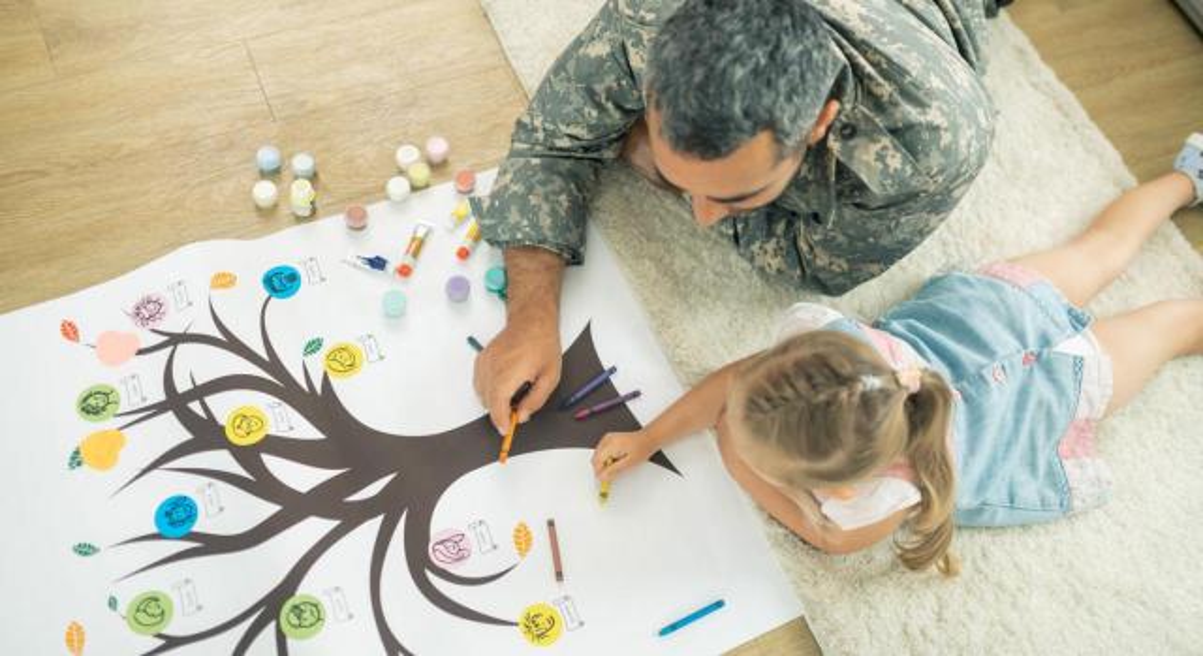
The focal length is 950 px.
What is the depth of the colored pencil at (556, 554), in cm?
121.7
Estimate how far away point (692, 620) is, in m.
1.196
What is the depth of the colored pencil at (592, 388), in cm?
131.8
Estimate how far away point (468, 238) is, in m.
1.404
